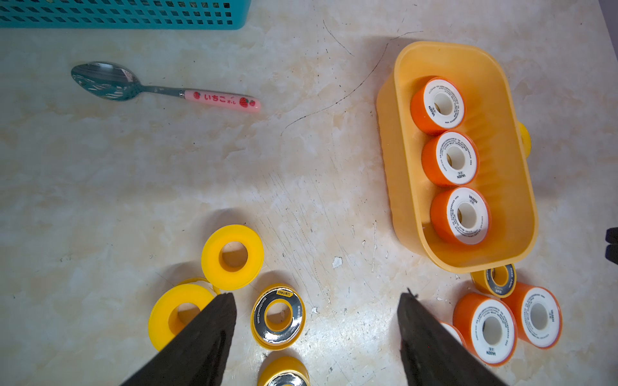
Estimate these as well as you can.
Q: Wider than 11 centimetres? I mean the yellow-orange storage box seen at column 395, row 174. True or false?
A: True.
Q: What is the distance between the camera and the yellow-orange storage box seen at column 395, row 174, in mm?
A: 251
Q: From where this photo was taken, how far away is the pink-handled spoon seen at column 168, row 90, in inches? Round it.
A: 9
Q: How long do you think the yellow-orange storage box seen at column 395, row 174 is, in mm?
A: 242
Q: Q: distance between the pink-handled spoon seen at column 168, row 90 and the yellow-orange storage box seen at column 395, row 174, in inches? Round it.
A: 11
